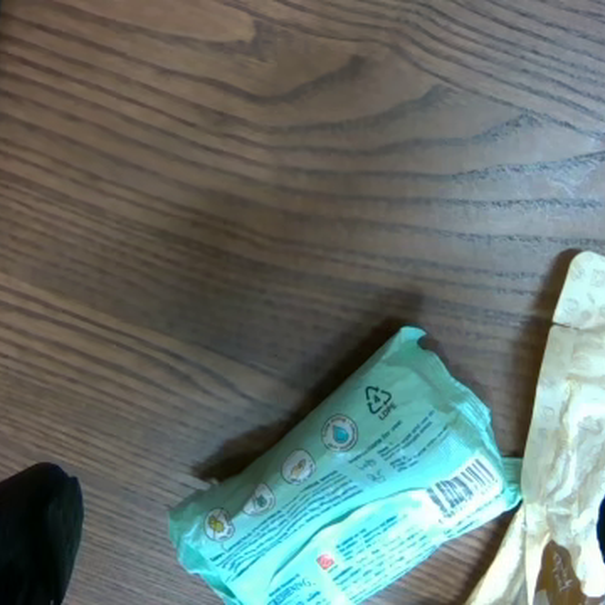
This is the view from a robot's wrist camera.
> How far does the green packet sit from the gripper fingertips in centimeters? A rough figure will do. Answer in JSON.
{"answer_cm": 11}
